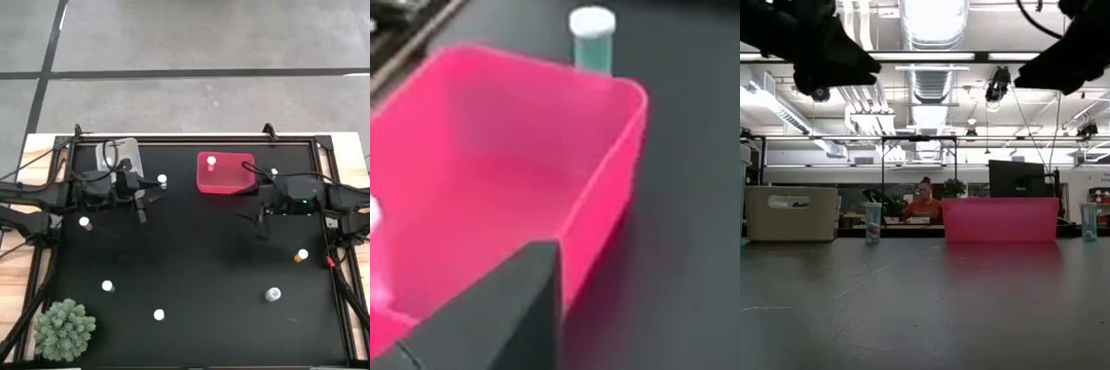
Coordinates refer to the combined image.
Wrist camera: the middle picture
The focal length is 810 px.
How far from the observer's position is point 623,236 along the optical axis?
0.440 meters

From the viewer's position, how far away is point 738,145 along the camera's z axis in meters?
0.493

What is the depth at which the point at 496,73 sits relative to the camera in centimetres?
45.7

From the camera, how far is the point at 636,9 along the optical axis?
2.053ft

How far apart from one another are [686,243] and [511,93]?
5.08 inches

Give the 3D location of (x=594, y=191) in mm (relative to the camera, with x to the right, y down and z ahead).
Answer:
(19, 3, 379)

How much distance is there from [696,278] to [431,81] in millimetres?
181

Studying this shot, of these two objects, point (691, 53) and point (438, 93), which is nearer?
point (438, 93)

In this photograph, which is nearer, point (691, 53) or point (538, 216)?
point (538, 216)

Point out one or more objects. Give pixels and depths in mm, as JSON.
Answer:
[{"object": "red bin", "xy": [448, 201], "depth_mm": 465}]

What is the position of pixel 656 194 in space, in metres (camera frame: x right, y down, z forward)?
(0.059, 0.005, 0.463)

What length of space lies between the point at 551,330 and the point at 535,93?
1.196 ft

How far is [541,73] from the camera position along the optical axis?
1.460 feet

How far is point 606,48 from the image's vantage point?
501 millimetres

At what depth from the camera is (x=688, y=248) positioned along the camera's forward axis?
0.429 metres

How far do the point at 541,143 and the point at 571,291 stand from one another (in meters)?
0.107

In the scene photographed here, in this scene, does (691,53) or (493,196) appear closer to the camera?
(493,196)

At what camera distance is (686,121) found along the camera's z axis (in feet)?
1.683
